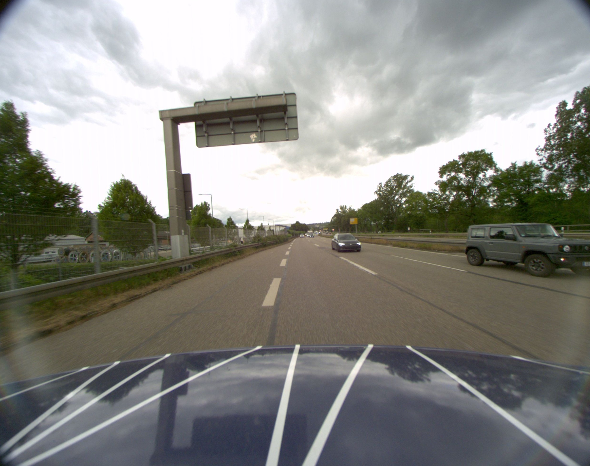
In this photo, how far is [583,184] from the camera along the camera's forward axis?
25272mm

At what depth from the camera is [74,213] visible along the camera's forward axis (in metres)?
8.36

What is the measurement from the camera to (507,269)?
25.1ft

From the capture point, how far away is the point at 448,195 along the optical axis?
127 ft

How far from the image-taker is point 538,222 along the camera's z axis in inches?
1138

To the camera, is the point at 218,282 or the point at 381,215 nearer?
the point at 218,282

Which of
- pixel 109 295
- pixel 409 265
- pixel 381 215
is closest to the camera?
pixel 109 295

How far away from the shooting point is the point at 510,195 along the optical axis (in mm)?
29405

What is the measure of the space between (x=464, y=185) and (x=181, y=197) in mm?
44679

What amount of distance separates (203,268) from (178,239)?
2.19 metres

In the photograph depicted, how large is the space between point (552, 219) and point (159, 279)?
4209 cm

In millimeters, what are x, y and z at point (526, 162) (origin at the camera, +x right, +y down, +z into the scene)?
(32434, -9761, 29965)

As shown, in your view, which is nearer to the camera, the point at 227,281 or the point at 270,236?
the point at 227,281

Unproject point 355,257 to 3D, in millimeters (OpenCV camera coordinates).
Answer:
(3588, 1463, 12802)

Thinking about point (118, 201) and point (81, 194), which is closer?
point (81, 194)

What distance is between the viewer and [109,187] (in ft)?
52.2

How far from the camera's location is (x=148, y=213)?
16.0m

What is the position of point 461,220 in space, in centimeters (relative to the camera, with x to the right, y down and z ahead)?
(3681, -264, 4742)

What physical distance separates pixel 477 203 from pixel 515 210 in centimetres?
756

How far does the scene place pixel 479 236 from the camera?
8774 millimetres

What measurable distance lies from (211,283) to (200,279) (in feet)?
3.61

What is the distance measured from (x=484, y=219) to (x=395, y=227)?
30777 millimetres

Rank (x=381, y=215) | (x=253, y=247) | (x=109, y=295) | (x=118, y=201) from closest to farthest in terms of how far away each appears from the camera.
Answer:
(x=109, y=295), (x=118, y=201), (x=253, y=247), (x=381, y=215)
